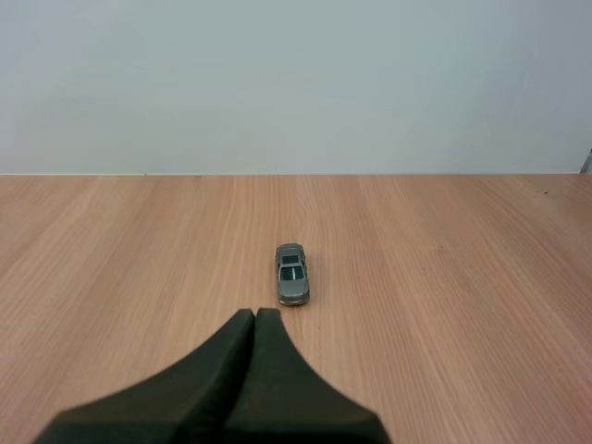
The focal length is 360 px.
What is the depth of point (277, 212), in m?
0.41
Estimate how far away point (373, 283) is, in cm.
31.7
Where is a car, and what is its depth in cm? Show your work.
Location: (290, 259)
Edges: (277, 275), (306, 273)
Apparent size = √((306 − 277)² + (275 − 273)²) = 29 px
Real size ≈ 2.4 cm
Distance from the camera = focal length × real size ÷ apparent size = 360 × 2.4 ÷ 29 = 29.8 cm
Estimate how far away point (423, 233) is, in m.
0.38
